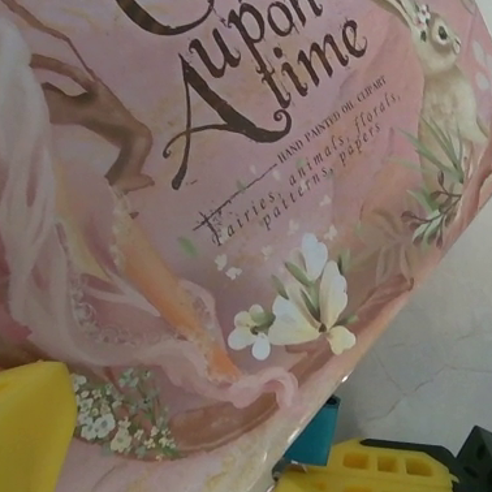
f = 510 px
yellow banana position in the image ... not visible
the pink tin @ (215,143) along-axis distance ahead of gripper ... 1.7 inches
